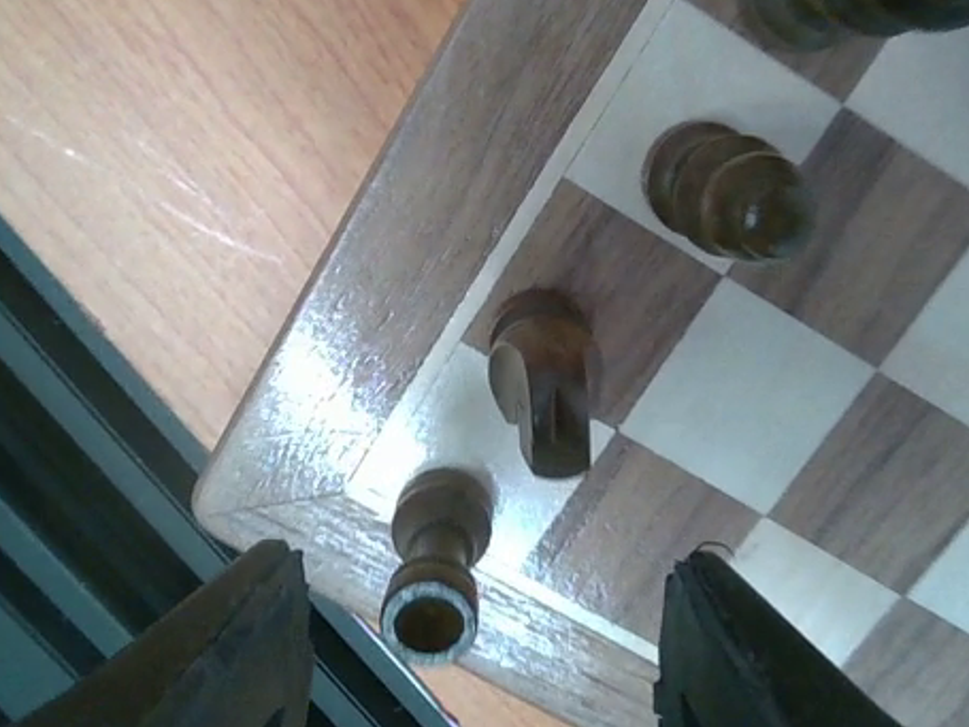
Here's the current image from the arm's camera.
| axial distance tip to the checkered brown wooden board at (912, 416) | 43 mm |
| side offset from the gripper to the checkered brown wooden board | 68 mm right |
